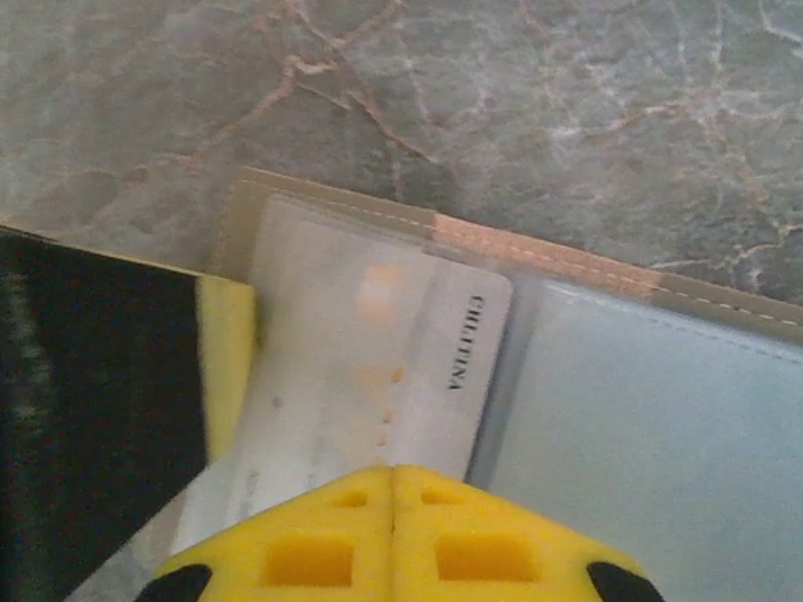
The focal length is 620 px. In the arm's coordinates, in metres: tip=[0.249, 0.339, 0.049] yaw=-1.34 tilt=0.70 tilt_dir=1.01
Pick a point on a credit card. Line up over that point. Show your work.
Credit card: at (359, 348)
Where the gripper would land: (480, 445)
Error right in the picture ≈ -0.028 m
Error up in the picture ≈ 0.018 m
Picture right, in the arm's axes = (cos(yaw), sin(yaw)) = (cos(-1.34), sin(-1.34)) = (0.229, -0.973)
Picture up, in the arm's axes = (-sin(yaw), cos(yaw)) = (0.973, 0.229)
Move = error right · picture right + error up · picture up = -0.028 · (0.229, -0.973) + 0.018 · (0.973, 0.229) = (0.011, 0.031) m
Target = tip + move = (0.249, 0.339) + (0.011, 0.031) = (0.260, 0.370) m
Length of the move = √(0.011² + 0.031²) = 0.033 m
Lined up already (within 0.02 m)? 0.033 ≥ 0.02, so no
